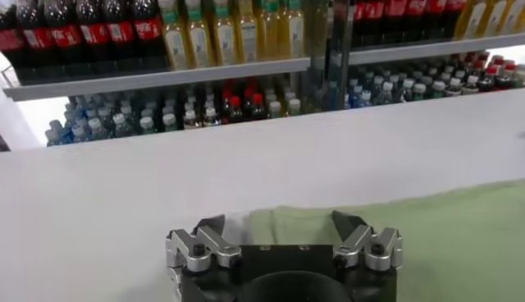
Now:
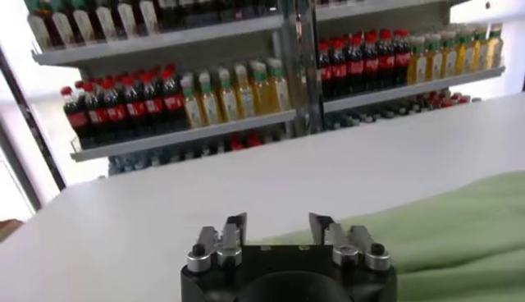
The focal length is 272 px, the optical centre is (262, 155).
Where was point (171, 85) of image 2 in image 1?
[145, 5]
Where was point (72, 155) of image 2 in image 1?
[7, 91]
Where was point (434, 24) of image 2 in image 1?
out of view
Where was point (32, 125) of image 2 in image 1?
out of view
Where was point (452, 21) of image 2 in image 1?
out of view
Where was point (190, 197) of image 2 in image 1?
[154, 228]
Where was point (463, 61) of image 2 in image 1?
out of view
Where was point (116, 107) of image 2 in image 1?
[64, 27]
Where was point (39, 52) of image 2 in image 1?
out of view
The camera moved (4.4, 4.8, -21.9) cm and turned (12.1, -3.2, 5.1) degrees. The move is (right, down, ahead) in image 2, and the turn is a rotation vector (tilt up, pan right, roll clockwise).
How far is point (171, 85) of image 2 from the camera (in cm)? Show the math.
In image 1: (145, 5)
Lens distortion: small
Without the rotation = (145, 5) rotated by (-12.1, 3.2, -5.1) degrees = (162, 84)
Parallax in x = 162 - 171 = -9 px, too small to triangulate
Depth ≈ 102.3 cm
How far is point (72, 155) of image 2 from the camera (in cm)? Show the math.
In image 1: (7, 91)
Lens distortion: small
Without the rotation = (7, 91) rotated by (-12.1, 3.2, -5.1) degrees = (36, 172)
Parallax in x = 36 - 72 = -36 px
Pixels from centre = 36 - 262 = -226 px
Depth = (focal length · move right - pixels from centre · move ahead) / parallax = (272 · 4.4 - (-226) · (-21.9)) / (-36) = (1196.8 - 4949.4) / (-36) = -3752.6 / (-36) = 104.2 cm
